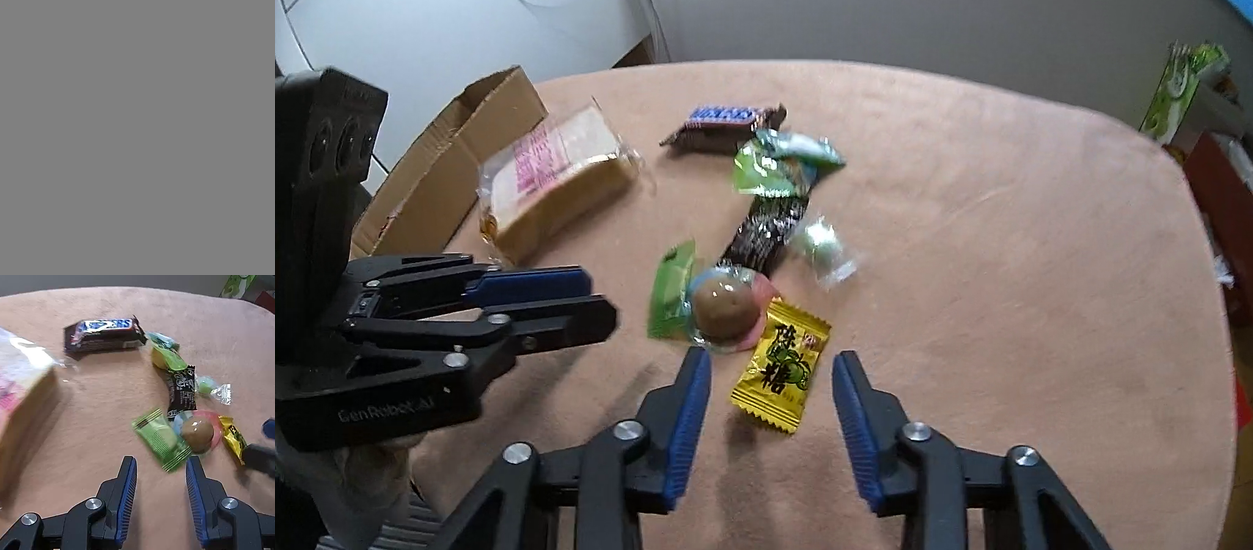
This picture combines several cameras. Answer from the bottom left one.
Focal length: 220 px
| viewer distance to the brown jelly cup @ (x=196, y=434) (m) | 0.164 |
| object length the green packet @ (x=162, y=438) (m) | 0.047 |
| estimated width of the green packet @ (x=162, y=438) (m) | 0.022 |
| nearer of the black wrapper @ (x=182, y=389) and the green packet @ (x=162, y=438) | green packet |
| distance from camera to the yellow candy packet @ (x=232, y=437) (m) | 0.173 |
